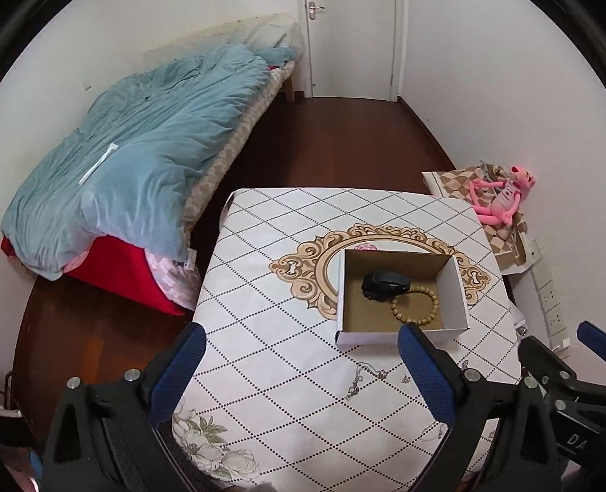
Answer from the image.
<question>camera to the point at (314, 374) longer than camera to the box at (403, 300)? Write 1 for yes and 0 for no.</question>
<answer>0</answer>
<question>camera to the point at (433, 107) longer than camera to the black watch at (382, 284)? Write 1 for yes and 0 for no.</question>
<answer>1</answer>
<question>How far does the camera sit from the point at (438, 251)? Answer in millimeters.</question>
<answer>403 millimeters from the camera.</answer>
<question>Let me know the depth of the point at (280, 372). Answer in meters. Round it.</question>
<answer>That's 0.30 meters.</answer>
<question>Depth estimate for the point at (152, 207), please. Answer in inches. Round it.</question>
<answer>15 inches or so.</answer>
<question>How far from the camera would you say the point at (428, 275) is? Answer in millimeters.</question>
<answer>Depth: 360 millimeters.</answer>
